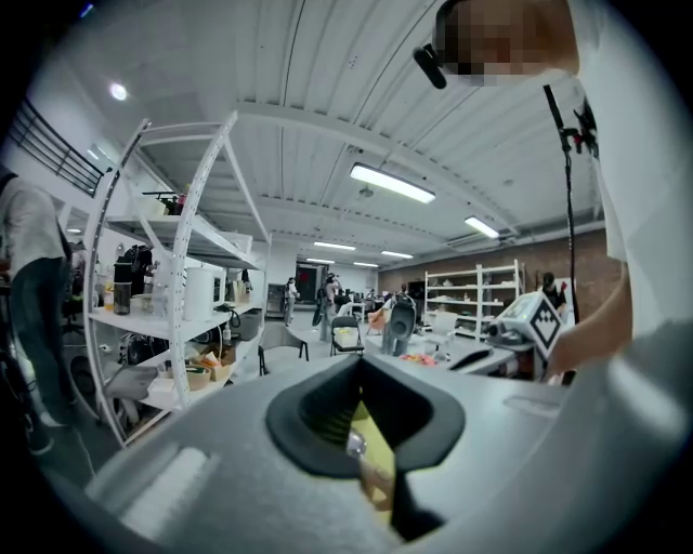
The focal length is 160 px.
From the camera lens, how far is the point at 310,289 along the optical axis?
5.710 m

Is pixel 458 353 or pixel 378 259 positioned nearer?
pixel 458 353

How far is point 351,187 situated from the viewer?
2584 mm

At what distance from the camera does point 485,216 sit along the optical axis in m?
2.903

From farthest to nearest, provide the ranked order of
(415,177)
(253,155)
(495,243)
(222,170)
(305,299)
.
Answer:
(305,299) > (495,243) > (415,177) > (253,155) > (222,170)

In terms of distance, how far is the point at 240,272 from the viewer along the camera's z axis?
7.157 ft

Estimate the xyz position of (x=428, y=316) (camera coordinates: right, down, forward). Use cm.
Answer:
(233.3, 136.5, 492.2)

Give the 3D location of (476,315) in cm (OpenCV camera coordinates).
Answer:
(334.8, 114.3, 384.8)

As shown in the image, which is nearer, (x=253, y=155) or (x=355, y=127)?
(x=355, y=127)

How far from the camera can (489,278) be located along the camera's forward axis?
3.743 metres

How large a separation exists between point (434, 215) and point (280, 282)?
498.8 cm

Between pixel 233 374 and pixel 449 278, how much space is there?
5.582 m

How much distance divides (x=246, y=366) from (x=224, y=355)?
1.126 meters

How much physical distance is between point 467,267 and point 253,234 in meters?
5.212

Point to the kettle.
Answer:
[353,442]

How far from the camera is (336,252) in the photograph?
527.5 cm

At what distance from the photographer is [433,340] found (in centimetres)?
267.3

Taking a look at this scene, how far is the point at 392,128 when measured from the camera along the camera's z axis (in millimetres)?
1387
